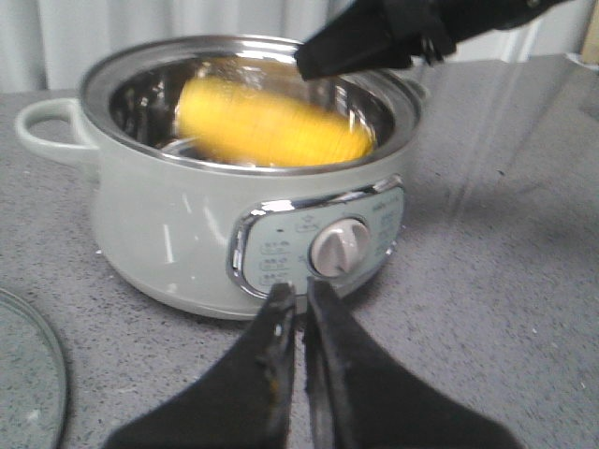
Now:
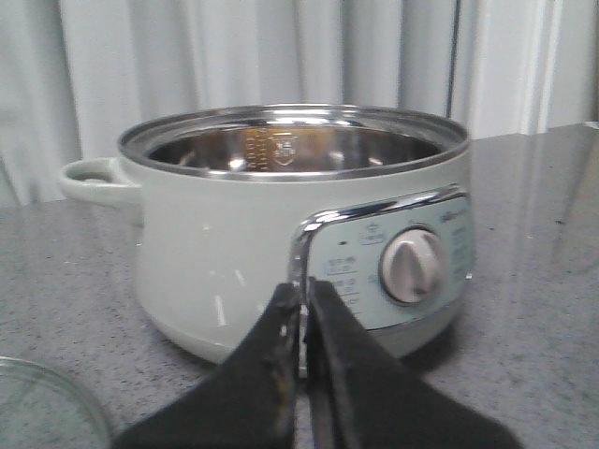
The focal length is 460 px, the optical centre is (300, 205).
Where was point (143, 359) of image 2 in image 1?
[97, 286]
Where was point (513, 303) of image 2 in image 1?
[435, 257]
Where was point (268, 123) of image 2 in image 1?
[237, 55]
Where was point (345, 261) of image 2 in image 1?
[280, 244]
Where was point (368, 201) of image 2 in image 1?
[308, 195]
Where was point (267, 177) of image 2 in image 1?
[218, 168]
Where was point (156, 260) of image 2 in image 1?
[112, 215]
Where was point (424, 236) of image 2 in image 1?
[353, 226]
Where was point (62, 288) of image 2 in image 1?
[23, 201]
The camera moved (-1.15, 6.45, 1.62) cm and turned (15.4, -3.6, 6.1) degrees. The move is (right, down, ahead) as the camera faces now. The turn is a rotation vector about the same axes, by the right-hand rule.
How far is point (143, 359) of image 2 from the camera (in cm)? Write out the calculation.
Match in image 1: (97, 286)
Lens distortion: small
With the camera's turn undone = (97, 286) rotated by (-15.4, 3.6, -6.1) degrees = (131, 441)
Shift in y = 441 - 359 = 82 px
Pixels from centre = 441 - 205 = 236 px
Depth = (focal length * move down - pixels from centre * move ahead) / shift = (460 * 6.45 - 236 * 1.62) / 82 = (2967 - 382.32) / 82 = 2584.68 / 82 = 31.5 cm
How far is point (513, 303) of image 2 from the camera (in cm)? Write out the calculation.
Match in image 1: (435, 257)
Lens distortion: small
With the camera's turn undone = (435, 257) rotated by (-15.4, 3.6, -6.1) degrees = (490, 374)
Shift in y = 374 - 303 = 71 px
Pixels from centre = 374 - 205 = 169 px
Depth = (focal length * move down - pixels from centre * move ahead) / shift = (460 * 6.45 - 169 * 1.62) / 71 = (2967 - 273.78) / 71 = 2693.22 / 71 = 37.9 cm
